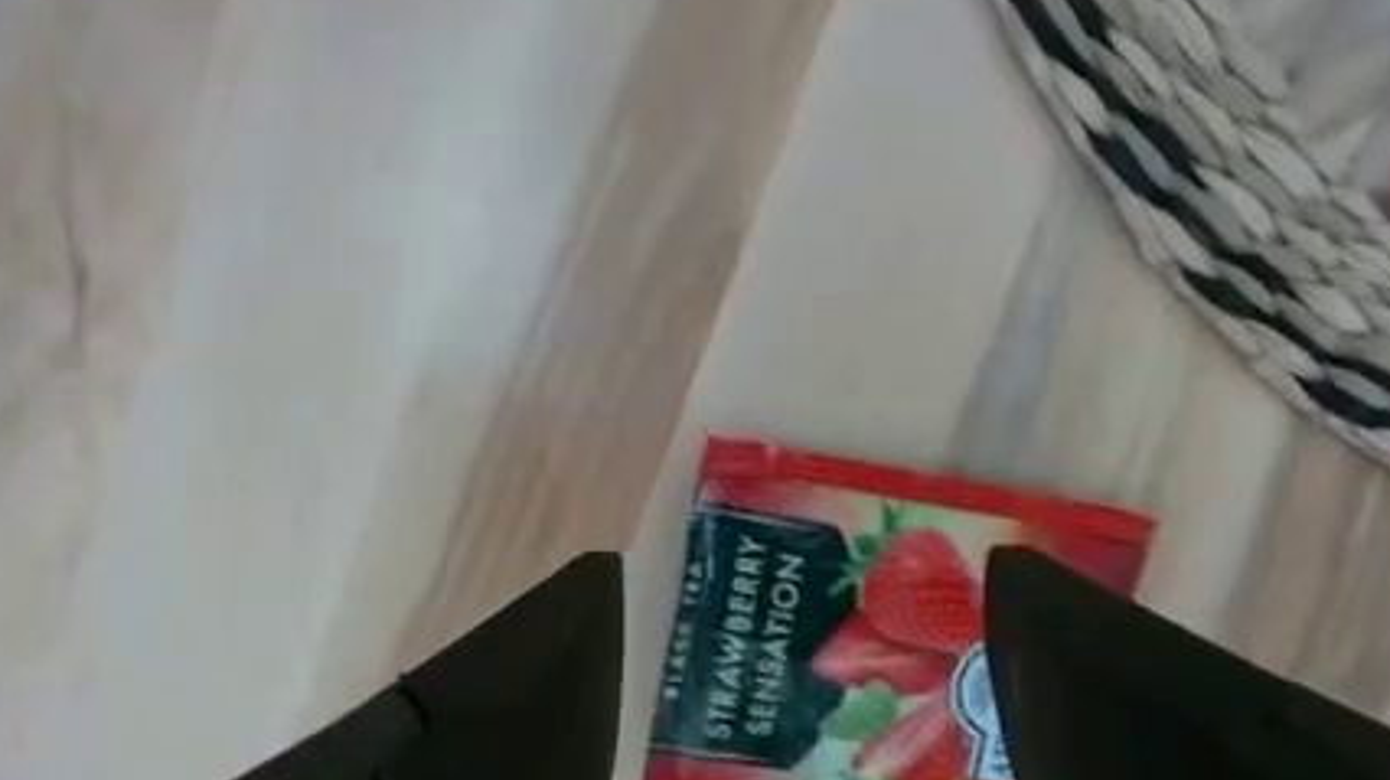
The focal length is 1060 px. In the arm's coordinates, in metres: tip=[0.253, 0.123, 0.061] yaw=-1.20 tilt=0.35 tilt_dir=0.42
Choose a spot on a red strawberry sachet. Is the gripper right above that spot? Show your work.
Red strawberry sachet: pixel (827, 739)
Spot straight below the gripper: (784, 538)
Offset right in the picture ≈ 0.006 m
Offset up in the picture ≈ -0.034 m
Picture right, in the arm's axes = (cos(yaw), sin(yaw)) = (cos(-1.20), sin(-1.20)) = (0.362, -0.932)
Picture up, in the arm's axes = (-sin(yaw), cos(yaw)) = (0.932, 0.362)
Move = offset right × picture right + offset up × picture up = 0.006 × (0.362, -0.932) + (-0.034) × (0.932, 0.362) = (-0.030, -0.018) m
Target = tip + move = (0.253, 0.123) + (-0.030, -0.018) = (0.223, 0.105) m
Length of the move = √((-0.030)² + (-0.018)²) = 0.035 m
Lined up (within 0.02 m)? 0.035 ≥ 0.02, so no
